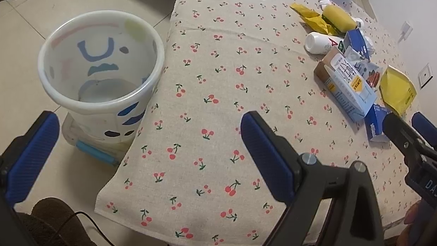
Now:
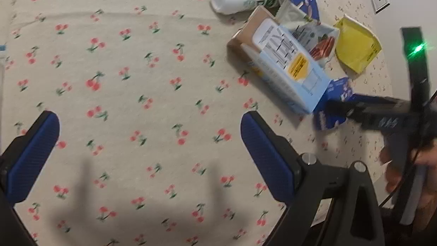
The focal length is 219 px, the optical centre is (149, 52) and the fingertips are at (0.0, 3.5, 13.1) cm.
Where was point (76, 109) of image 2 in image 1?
[228, 82]
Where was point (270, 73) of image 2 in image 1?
[340, 85]
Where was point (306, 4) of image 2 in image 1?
[362, 54]
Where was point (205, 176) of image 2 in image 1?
[302, 144]
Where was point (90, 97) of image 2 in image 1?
[237, 77]
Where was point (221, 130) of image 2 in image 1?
[311, 117]
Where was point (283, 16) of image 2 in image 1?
[347, 57]
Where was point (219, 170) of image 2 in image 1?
[310, 142]
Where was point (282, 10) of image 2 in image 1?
[347, 52]
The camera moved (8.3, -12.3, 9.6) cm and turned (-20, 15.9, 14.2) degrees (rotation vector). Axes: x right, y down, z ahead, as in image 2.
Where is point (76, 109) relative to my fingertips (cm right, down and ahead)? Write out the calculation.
Match in image 1: (228, 82)
Lens distortion: small
With the camera's turn undone = (228, 82) rotated by (20, -15.9, -14.2) degrees = (161, -7)
Parallax in y = -7 - 109 = -116 px
Pixels from centre = -7 - 52 = -59 px
Depth = (focal length · move down - pixels from centre · move ahead) / parallax = (219 · (-12.3) - (-59) · 9.6) / (-116) = (-2693.7 - (-566.4)) / (-116) = -2127.3 / (-116) = 18.3 cm
Right of the camera ≈ -6.6 cm
Down from the camera ≈ 5.1 cm
From the fingertips = (right, down, depth) - fingertips = (-6.6, 5.1, 18.3) - (0.0, 3.5, 13.1) = (-6.6, 1.6, 5.2) cm
Between the fingers? no
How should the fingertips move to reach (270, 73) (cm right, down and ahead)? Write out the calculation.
Match in image 1: (340, 85)
Lens distortion: large, but it mostly cancels out here
With the camera's turn undone = (340, 85) rotated by (20, -15.9, -14.2) degrees = (250, -26)
Parallax in y = -26 - 73 = -99 px
Pixels from centre = -26 - 52 = -78 px
Depth = (focal length · move down - pixels from centre · move ahead) / parallax = (219 · (-12.3) - (-78) · 9.6) / (-99) = (-2693.7 - (-748.8)) / (-99) = -1944.9 / (-99) = 19.6 cm
Right of the camera ≈ 12.2 cm
Down from the camera ≈ 2.1 cm
From the fingertips = (right, down, depth) - fingertips = (12.2, 2.1, 19.6) - (0.0, 3.5, 13.1) = (12.2, -1.4, 6.5) cm
Between the fingers? no
